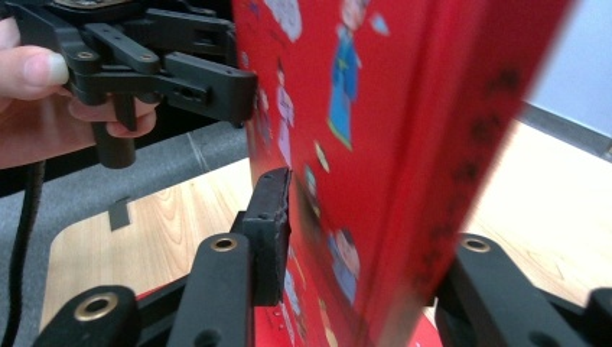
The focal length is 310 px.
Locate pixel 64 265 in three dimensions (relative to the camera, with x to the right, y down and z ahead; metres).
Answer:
(-0.248, 0.095, 0.320)

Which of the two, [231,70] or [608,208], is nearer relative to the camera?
[231,70]

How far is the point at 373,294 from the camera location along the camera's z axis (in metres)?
0.063

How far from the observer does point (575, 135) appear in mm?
1279

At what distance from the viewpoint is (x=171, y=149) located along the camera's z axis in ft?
5.123

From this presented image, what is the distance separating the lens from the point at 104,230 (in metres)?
0.352

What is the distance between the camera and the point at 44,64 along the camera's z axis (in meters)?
0.141

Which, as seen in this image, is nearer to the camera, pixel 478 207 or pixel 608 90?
pixel 478 207

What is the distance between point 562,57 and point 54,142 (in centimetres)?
162.3

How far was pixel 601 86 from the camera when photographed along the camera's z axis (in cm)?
115.7

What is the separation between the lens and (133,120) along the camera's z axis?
6.60 inches

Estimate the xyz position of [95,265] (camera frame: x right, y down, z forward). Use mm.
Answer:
(-213, 93, 317)

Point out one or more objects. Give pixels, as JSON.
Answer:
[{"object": "cover", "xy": [376, 145]}]

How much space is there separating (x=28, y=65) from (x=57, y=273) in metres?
0.260

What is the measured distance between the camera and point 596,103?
1.190 metres

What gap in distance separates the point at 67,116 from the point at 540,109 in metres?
1.691

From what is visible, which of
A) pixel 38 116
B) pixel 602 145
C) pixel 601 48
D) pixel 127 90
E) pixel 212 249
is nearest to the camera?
pixel 212 249

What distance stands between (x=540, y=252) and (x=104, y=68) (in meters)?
0.356
